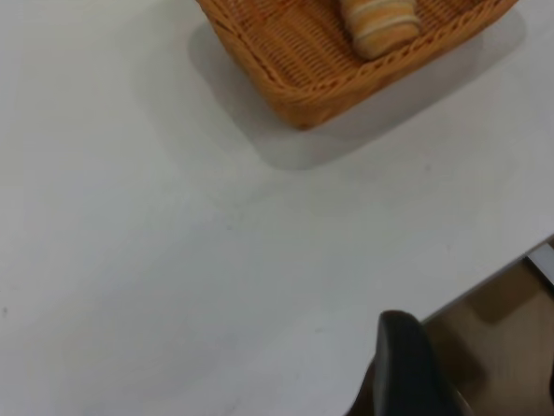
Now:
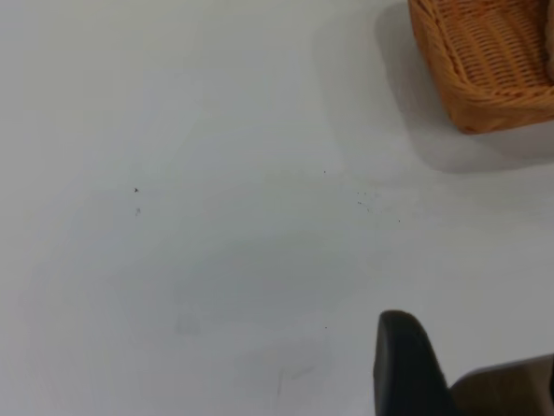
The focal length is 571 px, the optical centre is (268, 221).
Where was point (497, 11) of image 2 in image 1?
[295, 7]
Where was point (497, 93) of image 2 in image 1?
[314, 89]
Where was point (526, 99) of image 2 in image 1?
[341, 86]
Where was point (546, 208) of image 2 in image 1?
[394, 175]
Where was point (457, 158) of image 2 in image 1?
[303, 155]
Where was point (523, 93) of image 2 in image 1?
[337, 82]
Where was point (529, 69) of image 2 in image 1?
[340, 53]
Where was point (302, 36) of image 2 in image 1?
[120, 81]
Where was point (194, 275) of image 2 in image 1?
[85, 355]
